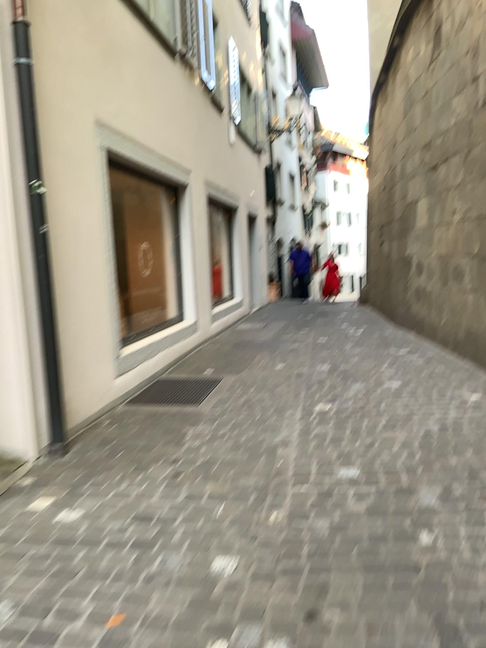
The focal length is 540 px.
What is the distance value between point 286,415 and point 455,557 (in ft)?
6.43

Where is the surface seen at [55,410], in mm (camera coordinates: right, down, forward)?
(-1156, 579, 3352)

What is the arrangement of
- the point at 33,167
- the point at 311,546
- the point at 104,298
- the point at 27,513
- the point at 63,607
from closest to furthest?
the point at 63,607 → the point at 311,546 → the point at 27,513 → the point at 33,167 → the point at 104,298

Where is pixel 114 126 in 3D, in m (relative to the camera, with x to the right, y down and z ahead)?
(-1.09, -1.62, 4.60)

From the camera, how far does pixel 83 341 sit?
3873 millimetres

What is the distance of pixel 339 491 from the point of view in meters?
2.66

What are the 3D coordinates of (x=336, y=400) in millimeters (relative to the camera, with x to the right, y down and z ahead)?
(739, 648, 4211)

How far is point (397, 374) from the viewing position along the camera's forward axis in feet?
15.9

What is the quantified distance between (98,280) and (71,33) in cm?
175

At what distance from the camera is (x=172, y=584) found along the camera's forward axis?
6.48ft

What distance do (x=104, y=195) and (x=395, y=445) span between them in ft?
9.56

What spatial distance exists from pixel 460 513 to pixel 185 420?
208cm

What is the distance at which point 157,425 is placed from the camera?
3.80 metres

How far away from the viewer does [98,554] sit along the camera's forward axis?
2.18 meters

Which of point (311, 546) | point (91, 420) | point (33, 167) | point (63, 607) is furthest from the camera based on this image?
point (91, 420)

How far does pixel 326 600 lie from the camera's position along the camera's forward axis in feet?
6.09

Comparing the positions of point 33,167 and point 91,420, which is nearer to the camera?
point 33,167

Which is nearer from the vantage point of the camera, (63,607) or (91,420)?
(63,607)

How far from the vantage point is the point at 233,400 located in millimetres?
4398

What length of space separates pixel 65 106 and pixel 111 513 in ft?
8.82

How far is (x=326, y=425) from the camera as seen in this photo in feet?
11.9

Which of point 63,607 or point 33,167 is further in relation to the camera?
point 33,167

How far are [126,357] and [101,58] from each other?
2483 millimetres
